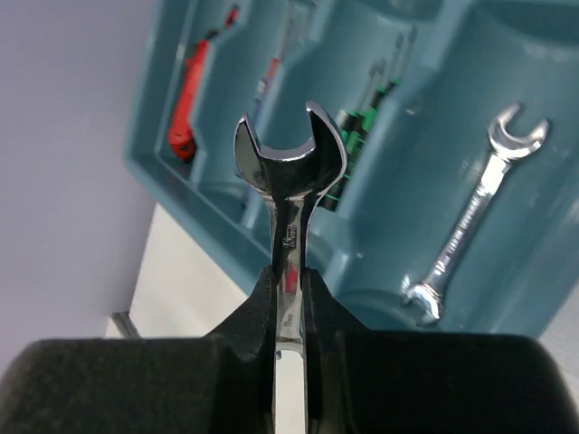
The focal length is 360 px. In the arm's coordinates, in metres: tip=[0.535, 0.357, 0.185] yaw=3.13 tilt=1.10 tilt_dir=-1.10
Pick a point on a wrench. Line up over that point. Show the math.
Wrench: pixel (509, 148)
Where the gripper would land: (442, 259)
Offset right in the picture: about 0.051 m
Offset up in the picture: about 0.079 m
Picture right, in the arm's axes = (cos(yaw), sin(yaw)) = (cos(3.13), sin(3.13)) = (-1.000, 0.012)
Picture up, in the arm's axes = (-sin(yaw), cos(yaw)) = (-0.012, -1.000)
Move = offset right * picture right + offset up * picture up = 0.051 * (-1.000, 0.012) + 0.079 * (-0.012, -1.000) = (-0.052, -0.078) m
Goal = tip + move = (0.535, 0.357) + (-0.052, -0.078) = (0.483, 0.279) m
Distance to move = sqrt((-0.052)^2 + (-0.078)^2) = 0.094 m
Lined up already (within 0.02 m)? 0.094 >= 0.02, so no
